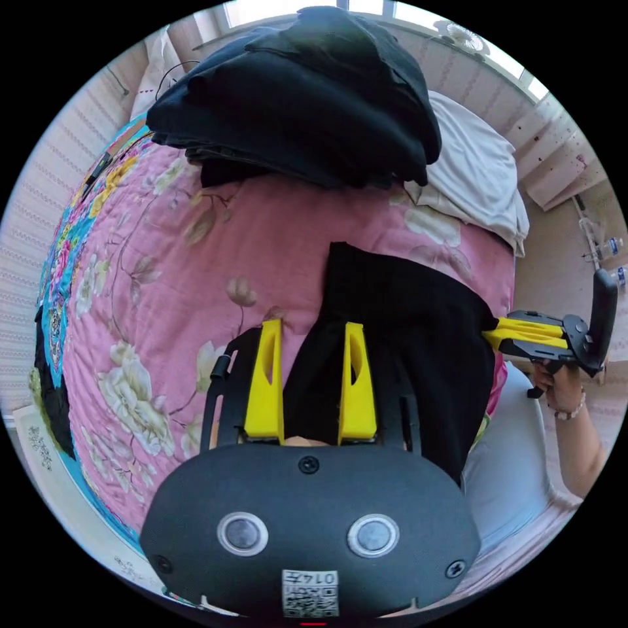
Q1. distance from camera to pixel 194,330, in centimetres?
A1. It's about 18.4 centimeters away.

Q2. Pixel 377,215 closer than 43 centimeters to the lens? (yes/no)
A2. Yes.

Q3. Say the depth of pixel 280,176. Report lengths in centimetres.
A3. Pixel 280,176 sits about 20.3 centimeters away.

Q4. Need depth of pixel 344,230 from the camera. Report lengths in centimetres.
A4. I'd say 19.0 centimeters.

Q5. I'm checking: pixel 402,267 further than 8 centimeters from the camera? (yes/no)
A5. Yes.

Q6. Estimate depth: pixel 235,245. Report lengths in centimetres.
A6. I'd estimate 19.3 centimeters.

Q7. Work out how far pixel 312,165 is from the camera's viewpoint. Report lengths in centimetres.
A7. 15.6 centimeters, roughly.

